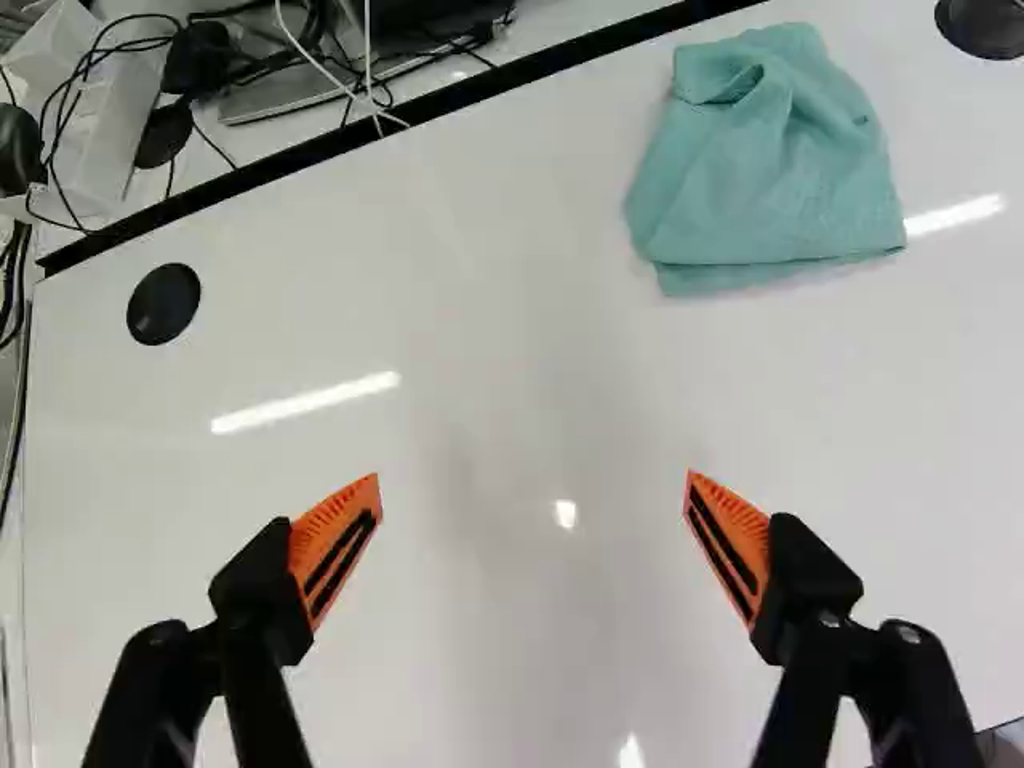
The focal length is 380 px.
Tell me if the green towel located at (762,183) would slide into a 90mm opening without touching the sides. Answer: Nope
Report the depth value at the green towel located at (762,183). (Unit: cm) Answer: 27.8cm
